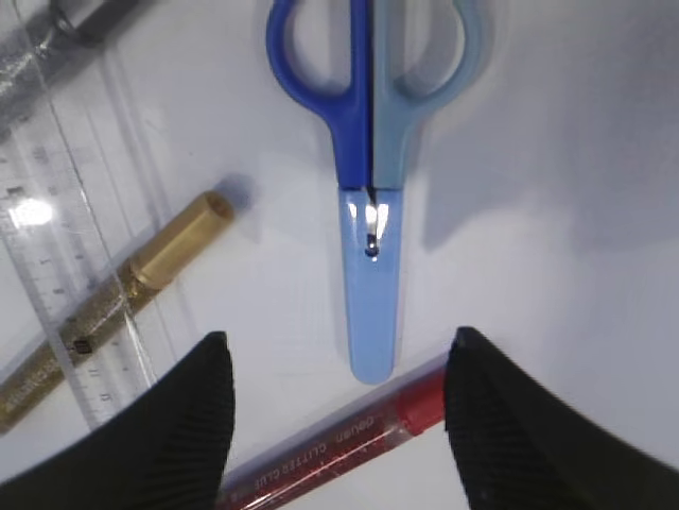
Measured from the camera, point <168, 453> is 0.078 m away.
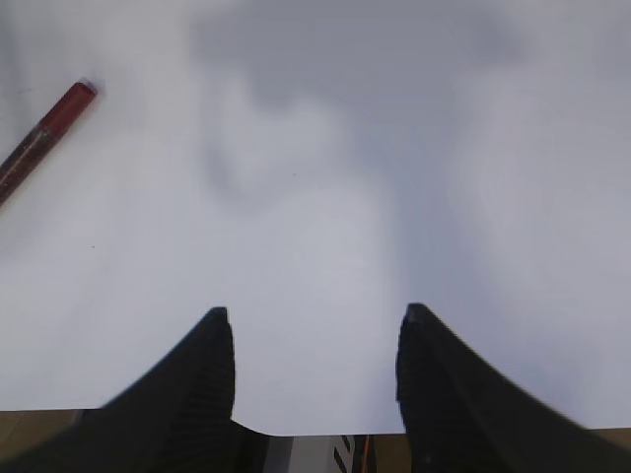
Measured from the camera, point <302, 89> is 0.274 m away.
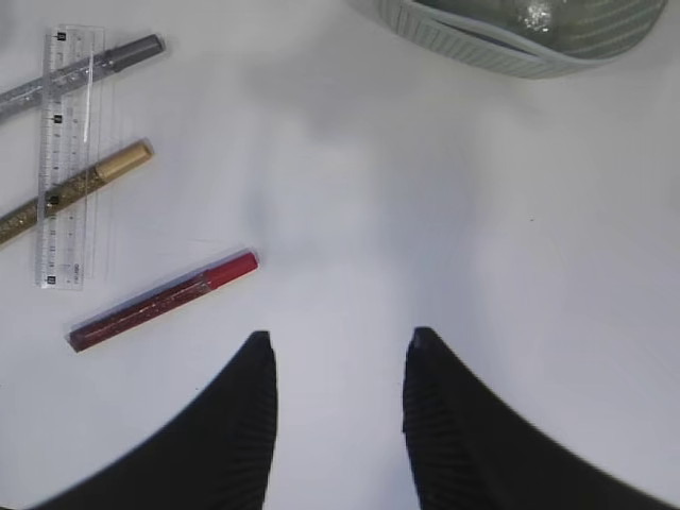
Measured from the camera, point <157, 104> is 0.338 m away.
